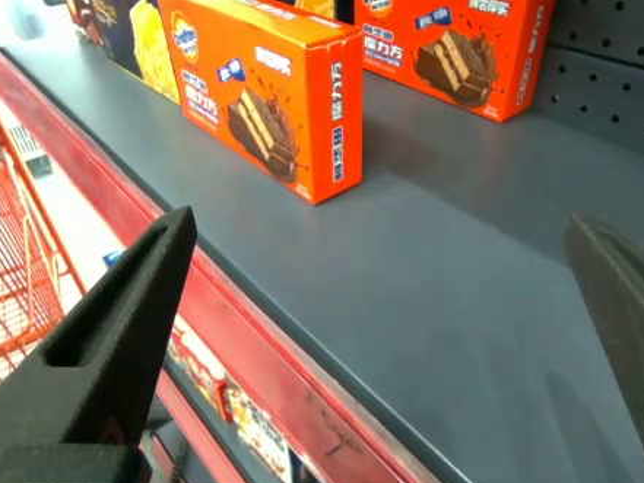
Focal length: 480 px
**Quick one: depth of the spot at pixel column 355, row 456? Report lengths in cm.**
Around 23.0 centimetres

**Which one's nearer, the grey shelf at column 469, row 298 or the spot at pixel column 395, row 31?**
The grey shelf at column 469, row 298

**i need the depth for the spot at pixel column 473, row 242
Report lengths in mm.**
Around 294 millimetres

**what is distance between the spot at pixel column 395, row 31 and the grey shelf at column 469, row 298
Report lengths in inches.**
Around 12.3 inches

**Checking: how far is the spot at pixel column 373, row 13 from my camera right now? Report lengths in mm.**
Around 475 millimetres

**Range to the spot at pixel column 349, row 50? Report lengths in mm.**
Around 287 millimetres

